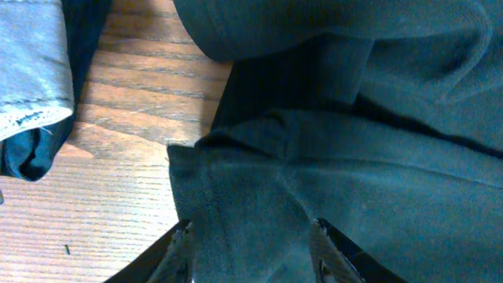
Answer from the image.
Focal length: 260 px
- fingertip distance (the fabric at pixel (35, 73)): 0.087 m
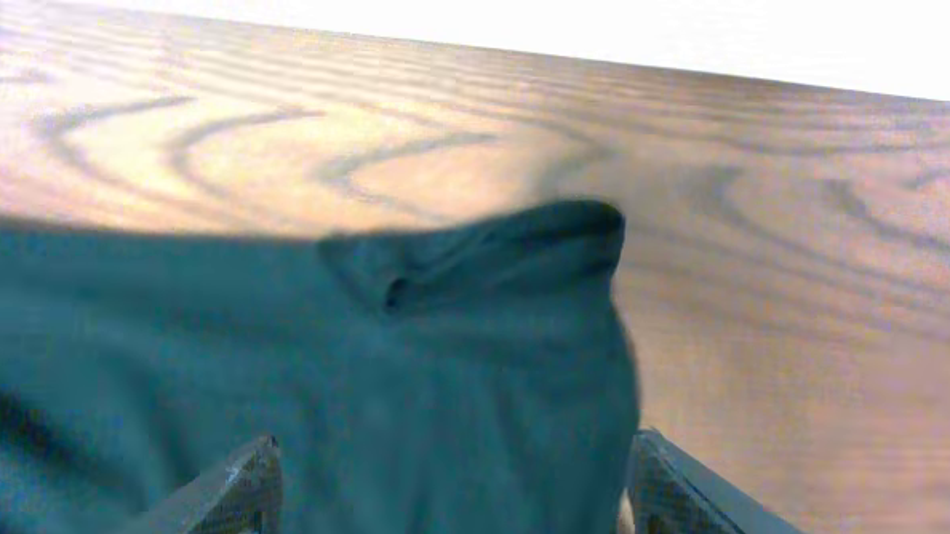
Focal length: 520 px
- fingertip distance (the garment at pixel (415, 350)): 0.203 m
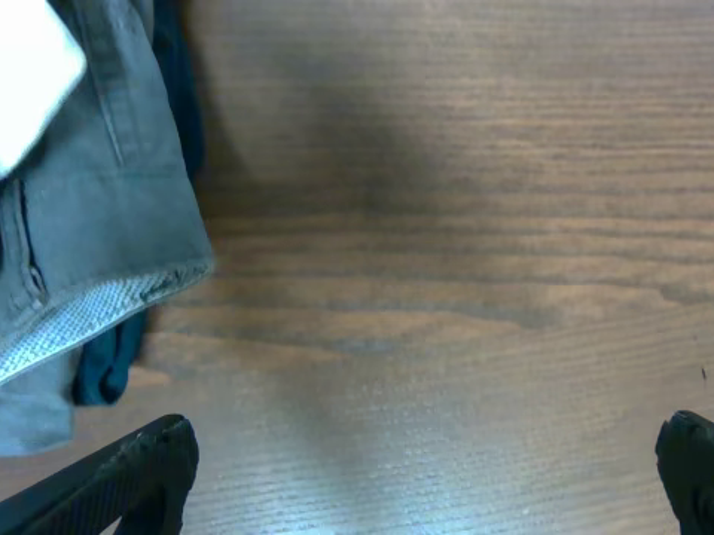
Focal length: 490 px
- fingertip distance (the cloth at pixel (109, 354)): 0.139 m
